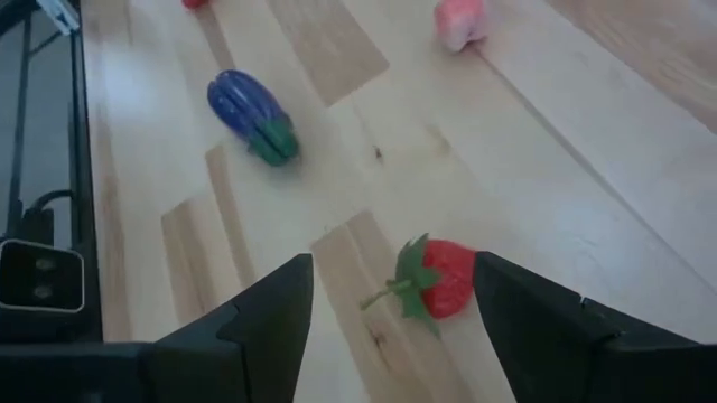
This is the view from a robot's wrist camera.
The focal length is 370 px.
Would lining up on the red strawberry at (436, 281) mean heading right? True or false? True
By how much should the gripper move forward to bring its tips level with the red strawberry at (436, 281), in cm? Close to 2.7 cm.
